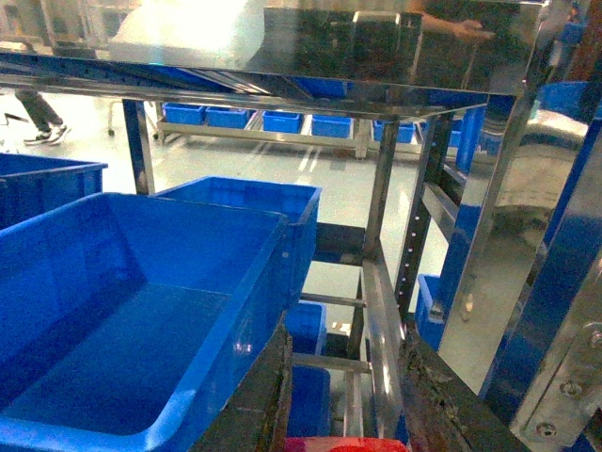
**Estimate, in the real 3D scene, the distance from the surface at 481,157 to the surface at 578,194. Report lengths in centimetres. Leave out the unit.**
9.9

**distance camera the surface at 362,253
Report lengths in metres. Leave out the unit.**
1.008

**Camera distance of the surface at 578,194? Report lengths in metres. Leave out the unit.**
0.245

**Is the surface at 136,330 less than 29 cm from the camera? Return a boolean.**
False

